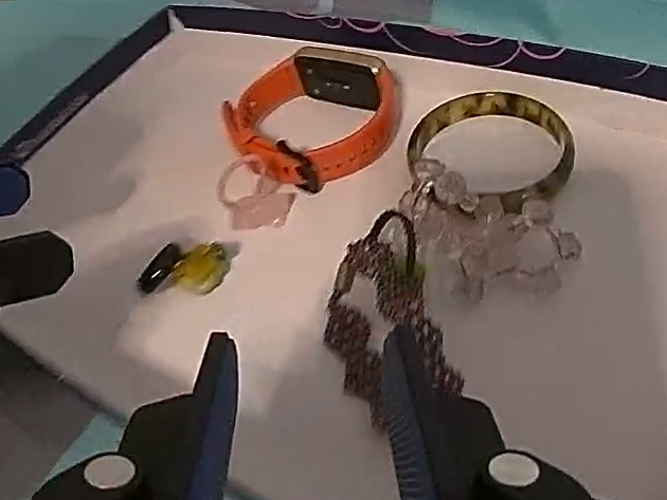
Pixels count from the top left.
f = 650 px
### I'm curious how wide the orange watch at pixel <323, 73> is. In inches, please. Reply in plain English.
The orange watch at pixel <323, 73> measures 2.5 inches across.

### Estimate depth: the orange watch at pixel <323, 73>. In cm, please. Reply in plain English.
The z-distance from the camera to the orange watch at pixel <323, 73> is 26.9 centimeters.

